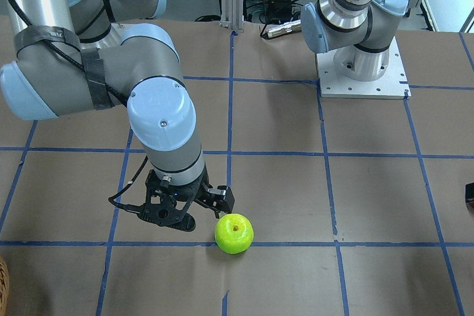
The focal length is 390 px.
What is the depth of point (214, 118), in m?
1.021
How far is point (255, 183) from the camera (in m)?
0.932
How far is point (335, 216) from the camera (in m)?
0.900
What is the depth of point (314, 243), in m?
0.863
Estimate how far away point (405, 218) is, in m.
0.906
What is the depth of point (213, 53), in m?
1.144
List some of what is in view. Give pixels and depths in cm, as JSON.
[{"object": "rear aluminium frame post", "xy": [231, 17], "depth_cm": 116.0}]
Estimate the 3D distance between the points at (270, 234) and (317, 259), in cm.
11.5
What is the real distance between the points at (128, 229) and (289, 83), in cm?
57.8
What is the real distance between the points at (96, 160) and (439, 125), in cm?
87.8
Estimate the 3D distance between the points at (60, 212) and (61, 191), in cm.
5.5
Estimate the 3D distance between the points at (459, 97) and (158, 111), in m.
0.939
